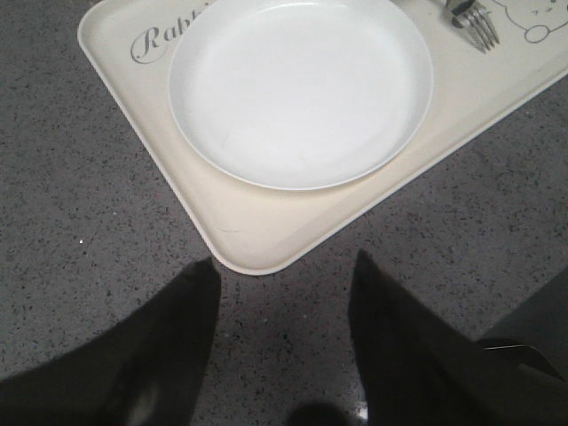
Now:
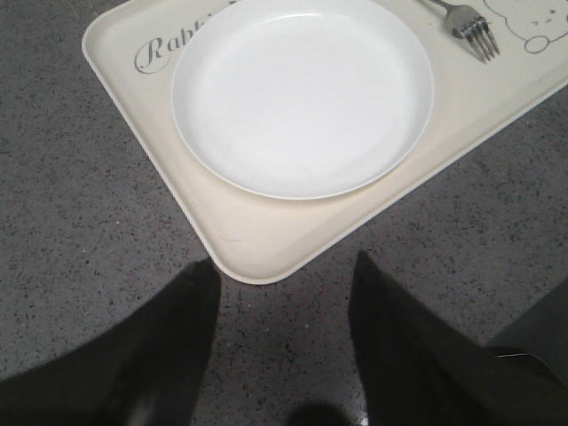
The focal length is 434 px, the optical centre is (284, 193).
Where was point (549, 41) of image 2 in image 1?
[549, 30]
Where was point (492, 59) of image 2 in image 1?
[491, 49]
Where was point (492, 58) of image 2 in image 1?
[491, 47]
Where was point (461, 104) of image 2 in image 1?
[461, 94]
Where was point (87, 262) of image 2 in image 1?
[84, 253]
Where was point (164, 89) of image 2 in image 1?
[161, 79]
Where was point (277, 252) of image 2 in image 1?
[275, 243]
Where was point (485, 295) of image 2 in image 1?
[484, 285]
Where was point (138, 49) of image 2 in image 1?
[134, 38]
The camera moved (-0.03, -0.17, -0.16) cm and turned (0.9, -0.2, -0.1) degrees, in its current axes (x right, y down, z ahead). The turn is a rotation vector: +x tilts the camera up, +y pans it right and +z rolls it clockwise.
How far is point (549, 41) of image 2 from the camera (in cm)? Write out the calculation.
In image 1: (549, 30)
Lens distortion: small
Without the rotation = (549, 30) rotated by (-0.9, 0.2, 0.1) degrees = (550, 38)
Parallax in y = 38 - 41 = -3 px, too small to triangulate
Estimated depth ≈ 33.5 cm
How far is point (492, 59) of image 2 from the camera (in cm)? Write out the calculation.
In image 1: (491, 49)
Lens distortion: small
Without the rotation = (491, 49) rotated by (-0.9, 0.2, 0.1) degrees = (492, 57)
Parallax in y = 57 - 59 = -2 px, too small to triangulate
Estimated depth ≈ 33.2 cm
